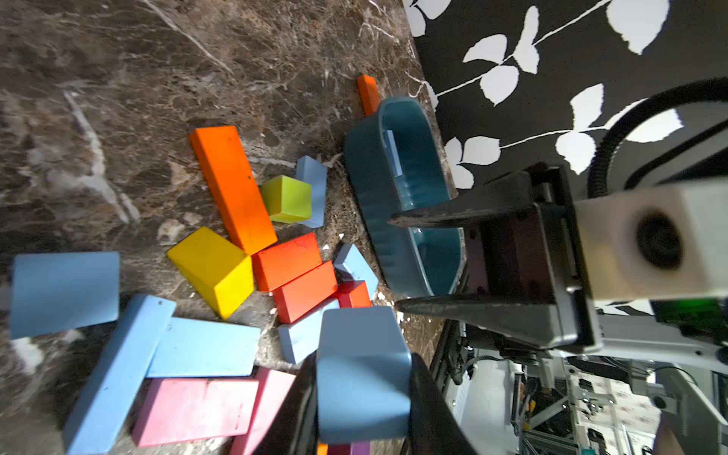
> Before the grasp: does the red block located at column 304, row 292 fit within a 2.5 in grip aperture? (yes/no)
yes
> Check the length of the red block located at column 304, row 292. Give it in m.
0.059 m
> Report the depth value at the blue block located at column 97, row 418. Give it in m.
0.107 m
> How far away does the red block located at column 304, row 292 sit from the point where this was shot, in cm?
21.7 cm
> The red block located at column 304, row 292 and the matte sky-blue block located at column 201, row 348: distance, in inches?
3.2 in
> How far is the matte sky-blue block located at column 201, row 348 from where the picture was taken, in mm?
151 mm
